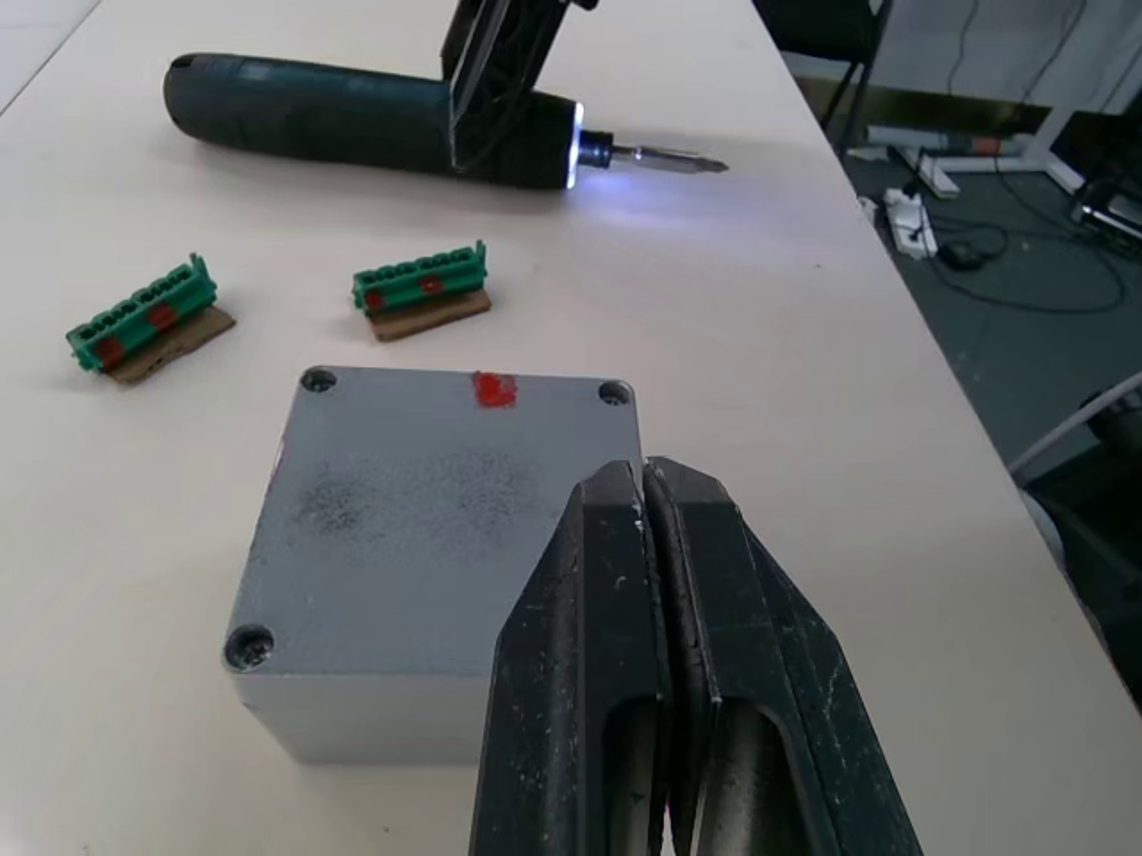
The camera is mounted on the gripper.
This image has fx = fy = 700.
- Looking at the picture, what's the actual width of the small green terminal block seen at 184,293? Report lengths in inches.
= 0.5
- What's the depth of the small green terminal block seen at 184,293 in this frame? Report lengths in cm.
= 22.4
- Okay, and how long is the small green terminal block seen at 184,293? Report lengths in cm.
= 4.6
